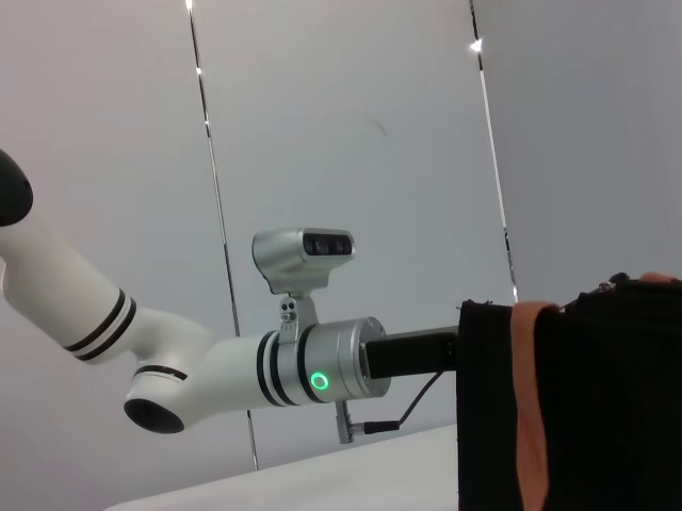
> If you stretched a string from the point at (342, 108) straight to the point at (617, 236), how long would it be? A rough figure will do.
40 centimeters
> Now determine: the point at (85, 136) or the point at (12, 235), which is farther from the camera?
the point at (85, 136)
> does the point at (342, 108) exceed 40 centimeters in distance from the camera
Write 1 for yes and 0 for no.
1
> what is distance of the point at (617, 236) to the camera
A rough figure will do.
75 centimeters
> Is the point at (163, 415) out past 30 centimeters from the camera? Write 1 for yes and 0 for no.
1
